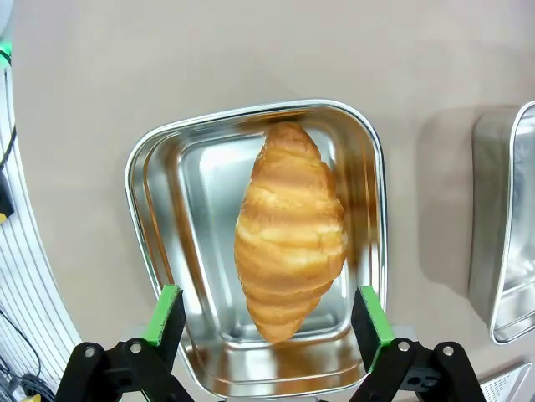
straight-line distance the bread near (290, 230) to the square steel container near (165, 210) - 7.5 cm
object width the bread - 6.5 cm
